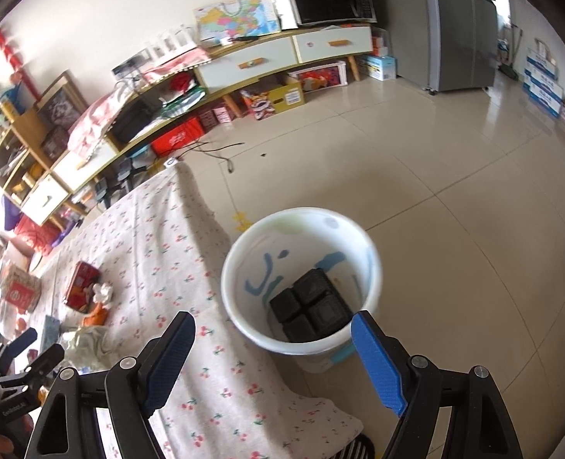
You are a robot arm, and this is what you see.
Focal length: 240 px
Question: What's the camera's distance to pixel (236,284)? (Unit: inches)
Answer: 11.3

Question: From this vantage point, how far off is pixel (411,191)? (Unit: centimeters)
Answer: 67.4

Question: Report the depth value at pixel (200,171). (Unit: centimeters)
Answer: 97.2

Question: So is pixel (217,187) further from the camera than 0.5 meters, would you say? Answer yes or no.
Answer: Yes

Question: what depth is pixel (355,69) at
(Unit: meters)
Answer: 1.145

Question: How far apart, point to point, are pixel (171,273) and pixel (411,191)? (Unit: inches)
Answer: 27.6

